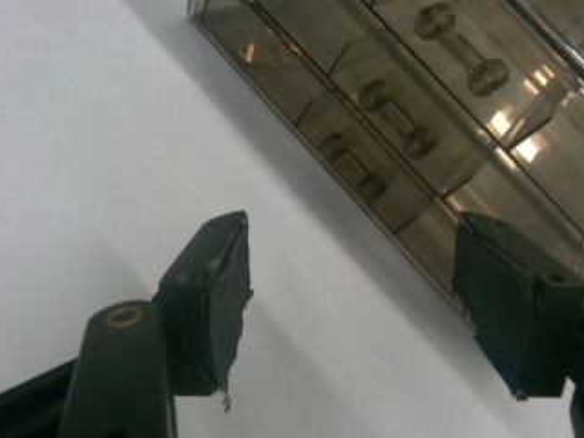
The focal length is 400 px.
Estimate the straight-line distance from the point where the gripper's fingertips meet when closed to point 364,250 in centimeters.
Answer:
7.4

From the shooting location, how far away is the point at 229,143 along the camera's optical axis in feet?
0.598

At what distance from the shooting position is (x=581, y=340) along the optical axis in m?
0.065

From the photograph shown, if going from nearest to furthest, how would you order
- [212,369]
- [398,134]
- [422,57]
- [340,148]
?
[212,369] → [422,57] → [398,134] → [340,148]

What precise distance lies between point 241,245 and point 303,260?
3.29 inches

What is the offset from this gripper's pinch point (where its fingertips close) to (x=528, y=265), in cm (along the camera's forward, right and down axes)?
(-4.1, 2.7, 0.2)

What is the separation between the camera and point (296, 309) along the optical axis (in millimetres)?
158

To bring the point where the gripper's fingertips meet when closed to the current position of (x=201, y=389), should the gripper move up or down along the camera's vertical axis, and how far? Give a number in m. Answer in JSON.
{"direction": "down", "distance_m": 0.025}

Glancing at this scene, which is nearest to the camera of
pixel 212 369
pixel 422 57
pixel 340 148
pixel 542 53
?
pixel 212 369

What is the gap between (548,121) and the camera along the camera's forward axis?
122 millimetres

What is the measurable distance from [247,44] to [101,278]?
123 mm

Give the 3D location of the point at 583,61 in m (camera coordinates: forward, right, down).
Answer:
(0.109, 0.085, -0.046)

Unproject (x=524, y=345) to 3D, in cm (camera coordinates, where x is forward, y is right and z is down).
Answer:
(6.9, 4.2, 2.3)

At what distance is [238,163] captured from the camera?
0.179m

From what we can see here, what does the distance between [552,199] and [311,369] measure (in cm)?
10.6

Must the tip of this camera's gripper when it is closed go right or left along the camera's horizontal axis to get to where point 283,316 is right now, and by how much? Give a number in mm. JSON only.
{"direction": "left", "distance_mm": 19}

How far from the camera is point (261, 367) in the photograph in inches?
5.64

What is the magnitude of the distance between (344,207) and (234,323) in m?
0.117

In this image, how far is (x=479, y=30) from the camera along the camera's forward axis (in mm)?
122

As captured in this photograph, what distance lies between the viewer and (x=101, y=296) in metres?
0.135

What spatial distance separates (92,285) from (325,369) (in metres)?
0.088

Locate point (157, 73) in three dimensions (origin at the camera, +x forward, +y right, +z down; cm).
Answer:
(18.4, -6.1, -6.6)

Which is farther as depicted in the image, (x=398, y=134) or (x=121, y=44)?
(x=121, y=44)

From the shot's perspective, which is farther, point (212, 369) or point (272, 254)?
point (272, 254)

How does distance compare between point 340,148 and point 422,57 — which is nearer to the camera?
point 422,57

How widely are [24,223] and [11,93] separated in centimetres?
5.4

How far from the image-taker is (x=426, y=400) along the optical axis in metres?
0.161
